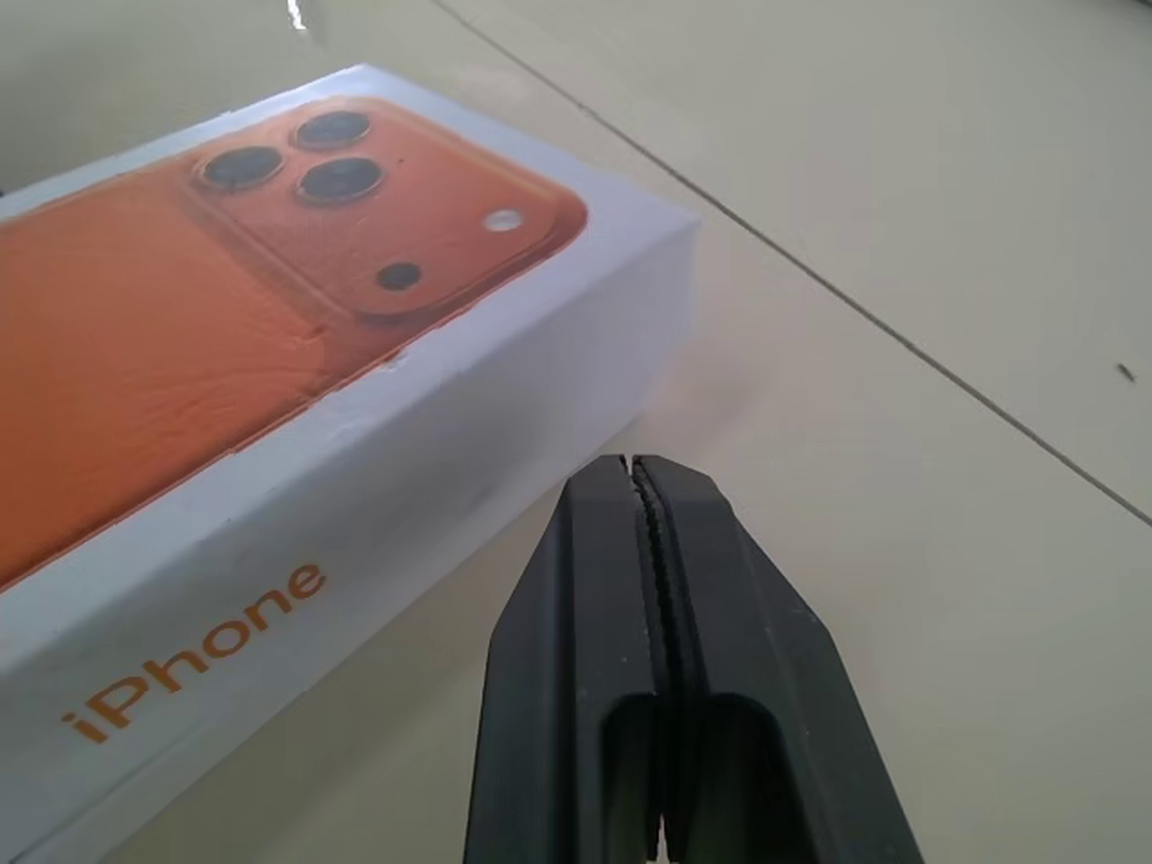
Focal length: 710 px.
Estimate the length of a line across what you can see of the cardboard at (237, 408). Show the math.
Real size ≈ 9.9 cm
Endpoints: (52, 181), (401, 609)
Apparent size = √((401 - 52)² + (609 - 181)²) = 552 px
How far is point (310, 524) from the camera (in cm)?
9.4
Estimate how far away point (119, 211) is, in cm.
12.4
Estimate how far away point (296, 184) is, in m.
0.128
